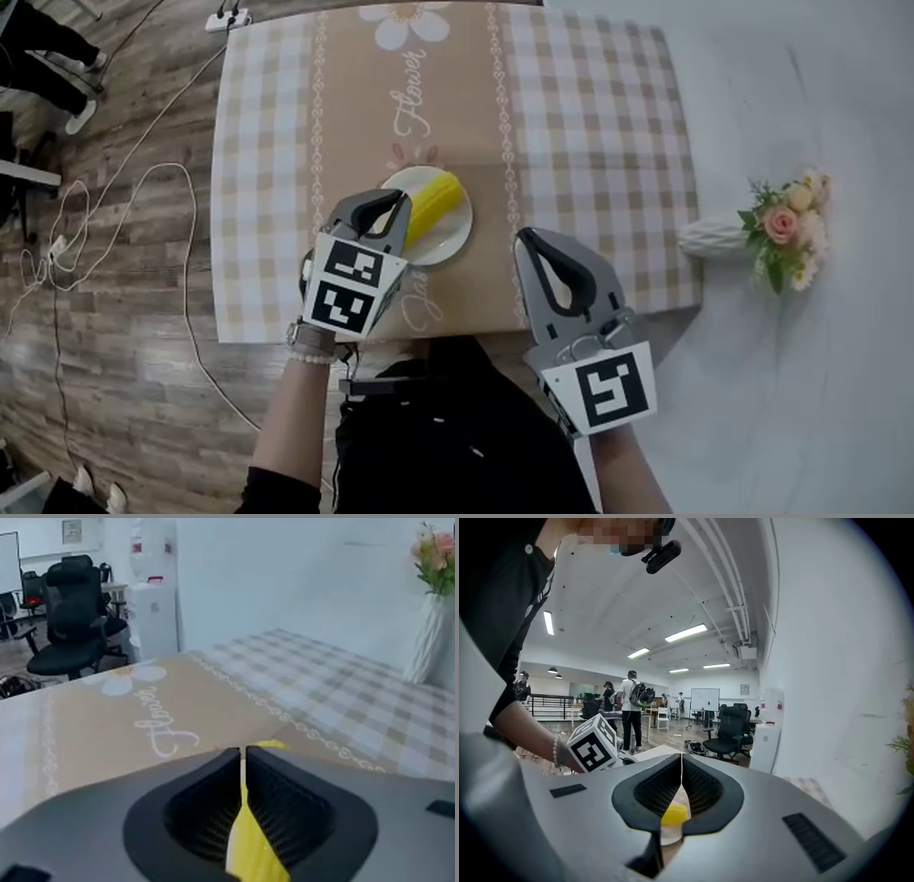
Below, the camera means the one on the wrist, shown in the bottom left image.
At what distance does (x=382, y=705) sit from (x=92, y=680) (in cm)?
56.7

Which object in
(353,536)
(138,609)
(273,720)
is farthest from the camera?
(138,609)

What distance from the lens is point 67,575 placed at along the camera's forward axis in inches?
45.56

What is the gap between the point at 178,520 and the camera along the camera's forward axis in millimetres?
963

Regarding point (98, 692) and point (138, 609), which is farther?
point (138, 609)

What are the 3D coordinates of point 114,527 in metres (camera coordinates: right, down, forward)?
(-1.860, -2.612, 2.257)

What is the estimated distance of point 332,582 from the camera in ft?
1.590

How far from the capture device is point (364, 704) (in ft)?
1.091

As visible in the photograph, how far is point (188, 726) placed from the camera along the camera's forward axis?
11.88 inches

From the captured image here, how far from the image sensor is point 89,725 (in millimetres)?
291

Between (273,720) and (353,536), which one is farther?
(353,536)

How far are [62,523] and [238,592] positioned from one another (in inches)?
204.56

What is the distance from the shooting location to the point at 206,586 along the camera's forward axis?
0.972 metres

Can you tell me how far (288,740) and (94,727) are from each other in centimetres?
28.2

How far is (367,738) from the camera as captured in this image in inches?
10.70

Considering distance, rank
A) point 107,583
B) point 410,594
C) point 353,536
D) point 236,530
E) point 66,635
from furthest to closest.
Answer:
point 107,583 → point 66,635 → point 236,530 → point 353,536 → point 410,594

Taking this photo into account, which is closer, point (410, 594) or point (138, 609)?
point (410, 594)

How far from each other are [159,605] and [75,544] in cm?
444.7

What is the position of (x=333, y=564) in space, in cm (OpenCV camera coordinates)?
(30.8, -37.3, 45.7)

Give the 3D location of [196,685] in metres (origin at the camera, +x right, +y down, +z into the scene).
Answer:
(-0.059, -0.026, 0.388)

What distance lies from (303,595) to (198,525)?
77.4 centimetres

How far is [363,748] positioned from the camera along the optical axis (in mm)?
259

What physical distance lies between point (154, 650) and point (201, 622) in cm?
46.5
